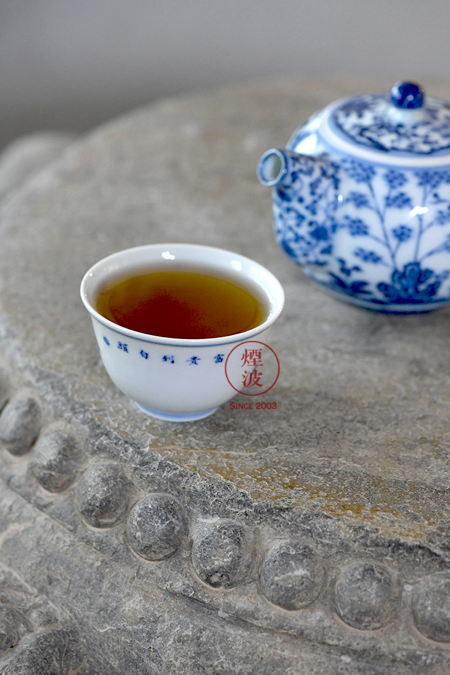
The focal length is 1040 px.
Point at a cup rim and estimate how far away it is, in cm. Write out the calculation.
Location: (181, 339)
Opposite edges: (80, 291), (282, 307)
Span in pixels = √((282 - 80)² + (307 - 291)²) = 203 px
Real span ≈ 6.5 cm
Distance from the camera = focal length × real span / span in pixels = 1040 × 6.5 / 203 = 33.3 cm
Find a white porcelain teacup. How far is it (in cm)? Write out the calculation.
Location: (175, 359)
Opposite edges: (149, 413), (201, 245)
Span in pixels = √((201 - 149)² + (413 - 245)²) = 176 px
Real span ≈ 5.9 cm
Distance from the camera = focal length × real span / span in pixels = 1040 × 5.9 / 176 = 34.9 cm
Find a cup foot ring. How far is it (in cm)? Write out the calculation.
Location: (176, 415)
Opposite edges: (139, 409), (215, 412)
Span in pixels = √((215 - 139)² + (412 - 409)²) = 76 px
Real span ≈ 2.7 cm
Distance from the camera = focal length × real span / span in pixels = 1040 × 2.7 / 76 = 36.9 cm
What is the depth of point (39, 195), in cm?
50.5
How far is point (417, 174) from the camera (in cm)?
39.1
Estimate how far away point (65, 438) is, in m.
0.372
